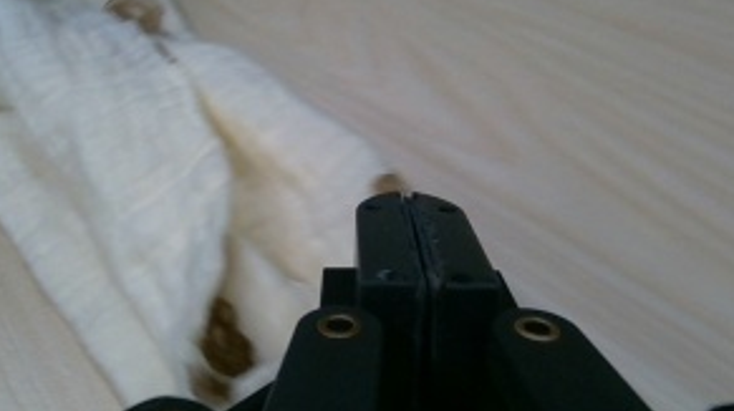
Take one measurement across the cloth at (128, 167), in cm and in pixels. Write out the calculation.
Physical size ~ 9.7 cm
Edges: (18, 247), (263, 72)
Apparent size = sqrt((263 - 18)**2 + (247 - 72)**2) = 301 px
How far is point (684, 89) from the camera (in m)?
0.19
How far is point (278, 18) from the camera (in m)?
0.23
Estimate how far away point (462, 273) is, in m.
0.08
